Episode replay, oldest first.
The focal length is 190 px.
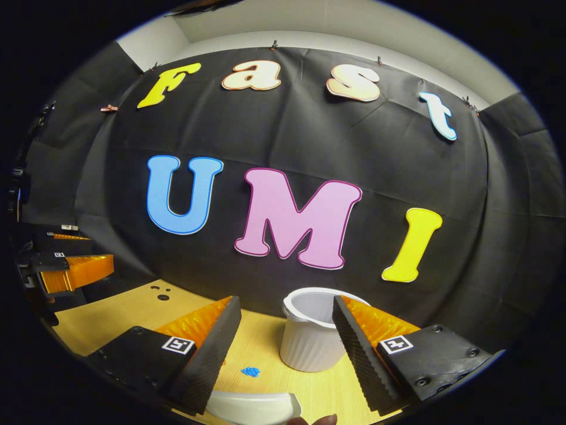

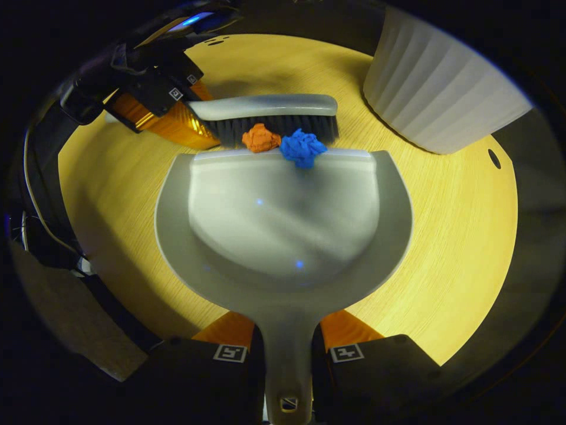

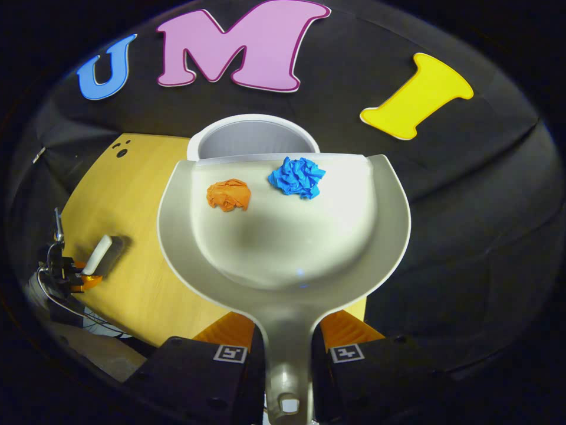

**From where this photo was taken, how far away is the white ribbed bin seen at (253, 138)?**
382 millimetres

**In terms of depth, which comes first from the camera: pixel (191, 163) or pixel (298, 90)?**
Pixel (191, 163)

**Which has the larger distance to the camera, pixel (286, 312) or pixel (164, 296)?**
Pixel (164, 296)

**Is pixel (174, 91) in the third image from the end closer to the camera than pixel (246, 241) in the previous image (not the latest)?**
No

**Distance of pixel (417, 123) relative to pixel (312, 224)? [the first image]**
579 millimetres

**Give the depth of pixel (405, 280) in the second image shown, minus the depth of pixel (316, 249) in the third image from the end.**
-409 millimetres

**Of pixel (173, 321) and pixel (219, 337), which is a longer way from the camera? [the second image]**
Pixel (173, 321)

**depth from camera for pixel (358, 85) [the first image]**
490 millimetres

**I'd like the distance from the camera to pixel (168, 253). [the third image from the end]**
621 millimetres

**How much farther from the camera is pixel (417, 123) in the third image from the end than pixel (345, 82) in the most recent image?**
209 millimetres

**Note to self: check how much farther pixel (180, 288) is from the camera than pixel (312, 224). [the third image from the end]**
102 millimetres

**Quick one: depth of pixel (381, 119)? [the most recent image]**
332 millimetres

